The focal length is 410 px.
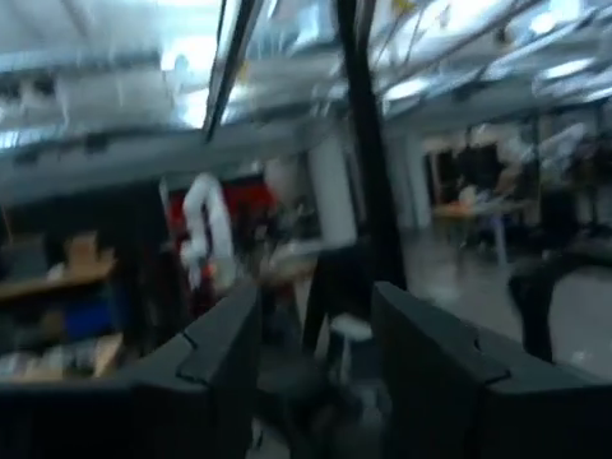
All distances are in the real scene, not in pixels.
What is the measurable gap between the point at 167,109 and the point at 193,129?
1.635ft

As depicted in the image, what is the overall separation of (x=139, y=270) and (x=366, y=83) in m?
4.160

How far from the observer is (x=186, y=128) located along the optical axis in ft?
15.375

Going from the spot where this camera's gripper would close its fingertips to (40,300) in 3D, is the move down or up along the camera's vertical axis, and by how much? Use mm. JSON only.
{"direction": "down", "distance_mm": 694}

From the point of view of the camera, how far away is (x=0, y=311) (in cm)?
384.6

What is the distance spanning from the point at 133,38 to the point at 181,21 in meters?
0.416

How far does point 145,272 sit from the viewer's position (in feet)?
14.005

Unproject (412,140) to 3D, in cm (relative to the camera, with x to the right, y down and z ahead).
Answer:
(138.4, -116.1, 552.2)

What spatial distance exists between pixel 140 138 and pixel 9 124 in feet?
4.139

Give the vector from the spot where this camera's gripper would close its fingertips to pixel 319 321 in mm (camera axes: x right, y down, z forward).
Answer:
(68, 499, 2215)

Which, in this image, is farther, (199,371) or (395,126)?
(395,126)

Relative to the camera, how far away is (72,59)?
3.147 meters

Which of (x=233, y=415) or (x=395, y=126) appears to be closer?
(x=233, y=415)

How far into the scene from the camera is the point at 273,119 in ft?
16.224

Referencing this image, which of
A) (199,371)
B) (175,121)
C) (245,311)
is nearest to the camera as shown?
(199,371)

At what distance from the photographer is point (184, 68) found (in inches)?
135.72

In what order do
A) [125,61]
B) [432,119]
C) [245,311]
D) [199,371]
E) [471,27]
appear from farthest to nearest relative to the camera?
[432,119]
[471,27]
[125,61]
[245,311]
[199,371]

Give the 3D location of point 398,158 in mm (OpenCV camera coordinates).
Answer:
(1210, -934, 5561)

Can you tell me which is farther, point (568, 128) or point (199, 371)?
point (568, 128)

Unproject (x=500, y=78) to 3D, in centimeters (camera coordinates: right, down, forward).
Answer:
(240.4, -187.6, 527.7)

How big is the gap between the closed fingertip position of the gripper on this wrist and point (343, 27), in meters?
0.589

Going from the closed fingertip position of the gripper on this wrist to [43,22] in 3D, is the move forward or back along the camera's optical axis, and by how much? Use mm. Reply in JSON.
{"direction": "forward", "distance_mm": 2722}

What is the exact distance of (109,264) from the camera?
4.232m

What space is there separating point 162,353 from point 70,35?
12.207 feet

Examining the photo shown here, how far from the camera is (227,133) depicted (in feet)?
15.892

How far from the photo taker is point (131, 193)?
4.420m

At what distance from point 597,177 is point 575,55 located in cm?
142.5
